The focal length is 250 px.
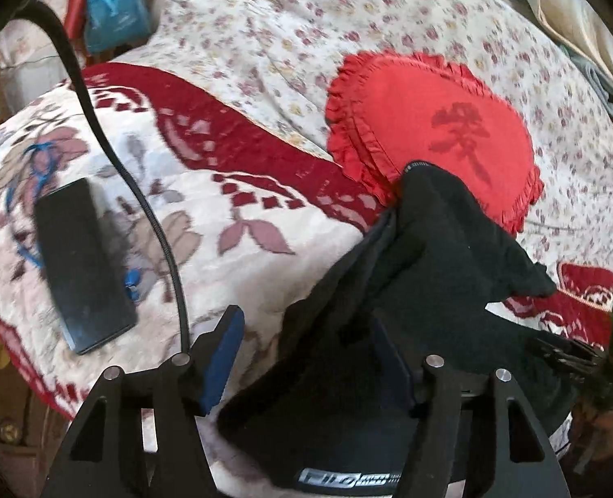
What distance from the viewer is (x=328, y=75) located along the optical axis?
15.05 inches

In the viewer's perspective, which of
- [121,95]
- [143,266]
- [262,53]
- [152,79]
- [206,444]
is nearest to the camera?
[206,444]

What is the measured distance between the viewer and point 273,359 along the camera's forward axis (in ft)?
0.57

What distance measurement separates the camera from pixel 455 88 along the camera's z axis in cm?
29.2

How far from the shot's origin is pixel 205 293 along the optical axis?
0.20 meters

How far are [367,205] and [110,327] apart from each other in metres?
0.30

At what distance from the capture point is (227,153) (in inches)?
12.49

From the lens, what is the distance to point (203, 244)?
22.6cm

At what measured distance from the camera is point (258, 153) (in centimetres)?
33.4

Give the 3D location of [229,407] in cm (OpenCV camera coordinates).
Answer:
(-5.3, 10.9, 14.1)

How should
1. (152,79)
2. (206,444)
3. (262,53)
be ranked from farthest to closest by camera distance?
(262,53), (152,79), (206,444)

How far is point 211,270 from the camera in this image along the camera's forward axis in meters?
0.21

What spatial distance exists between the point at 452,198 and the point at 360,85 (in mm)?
228

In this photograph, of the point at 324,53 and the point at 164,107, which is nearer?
the point at 164,107

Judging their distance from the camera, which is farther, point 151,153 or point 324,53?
point 324,53

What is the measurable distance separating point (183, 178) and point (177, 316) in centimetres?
18.3

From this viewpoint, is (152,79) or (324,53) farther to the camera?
(324,53)

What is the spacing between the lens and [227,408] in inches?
5.57

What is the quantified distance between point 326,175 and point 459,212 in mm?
182

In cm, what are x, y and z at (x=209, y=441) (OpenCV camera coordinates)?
(-7.0, 13.8, 13.1)

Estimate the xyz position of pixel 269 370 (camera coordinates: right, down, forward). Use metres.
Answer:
(-0.028, 0.090, 0.169)

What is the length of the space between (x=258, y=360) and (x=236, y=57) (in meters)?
0.53

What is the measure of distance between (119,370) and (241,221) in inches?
8.09
